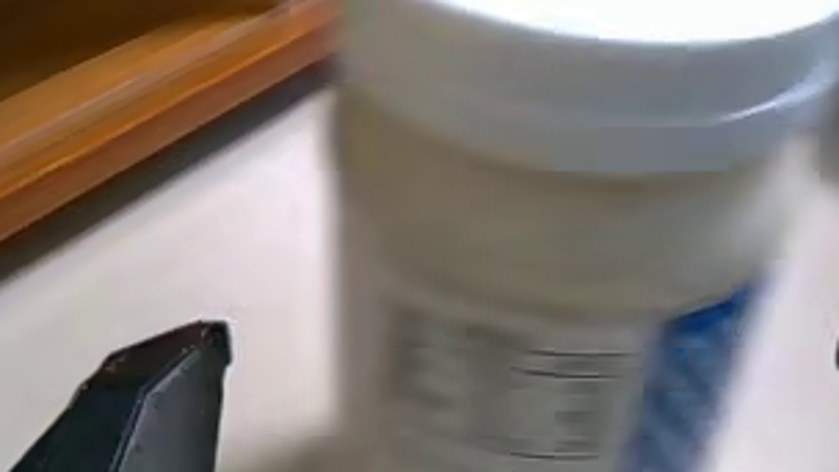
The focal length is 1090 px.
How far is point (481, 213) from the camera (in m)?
0.117
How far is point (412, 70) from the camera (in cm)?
11.1
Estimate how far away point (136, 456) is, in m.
0.082
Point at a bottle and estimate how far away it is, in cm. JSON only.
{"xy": [575, 208], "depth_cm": 11.3}
